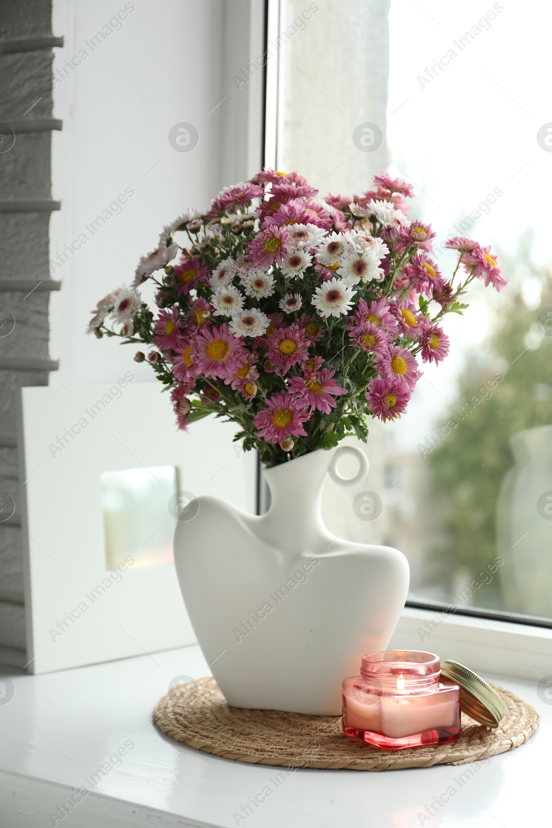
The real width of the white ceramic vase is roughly 204 millimetres.
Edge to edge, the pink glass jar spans 92 millimetres.
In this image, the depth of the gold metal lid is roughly 973 millimetres.
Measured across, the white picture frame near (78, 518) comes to 228 millimetres.
